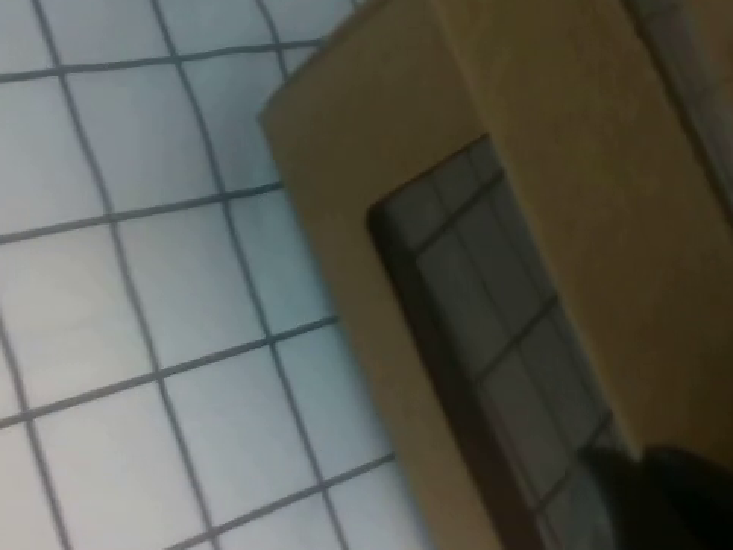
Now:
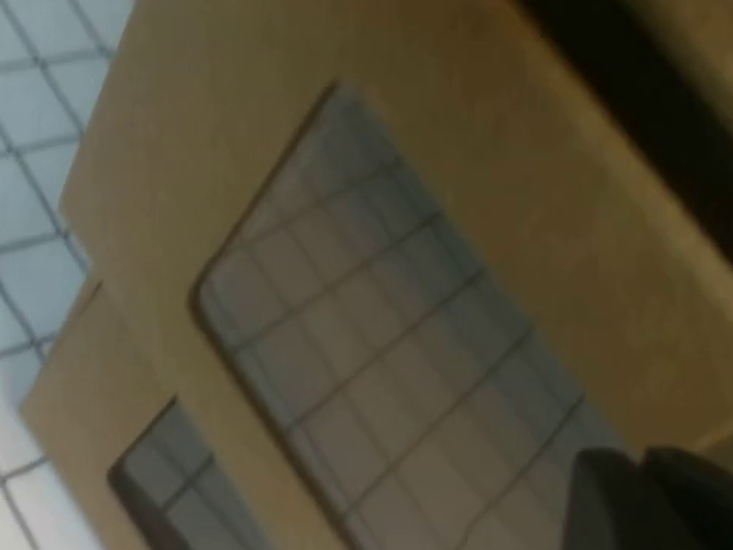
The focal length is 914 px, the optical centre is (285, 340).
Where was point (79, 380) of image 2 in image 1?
[342, 93]
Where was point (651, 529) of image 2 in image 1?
on the gripper
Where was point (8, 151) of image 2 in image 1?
out of view
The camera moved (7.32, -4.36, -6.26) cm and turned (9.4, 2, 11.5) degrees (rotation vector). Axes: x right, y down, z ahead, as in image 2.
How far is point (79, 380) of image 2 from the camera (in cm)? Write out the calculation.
In image 1: (342, 93)
Lens distortion: small
Corrected for the turn = (342, 93) rotated by (-9.4, -2, -11.5) degrees = (275, 245)
Disparity in x = 275 − 79 = 196 px
Pixels from centre = 275 − 285 = -10 px
Depth = (focal length × move right − pixels from centre × move ahead) / disparity = (914 × 7.32 − (-10) × (-6.26)) / 196 = (6690.48 − 62.6) / 196 = 6627.88 / 196 = 33.8 cm
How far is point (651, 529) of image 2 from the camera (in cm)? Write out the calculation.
In image 1: it moves with the camera, so can't triangulate
Depth ≈ 8.4 cm
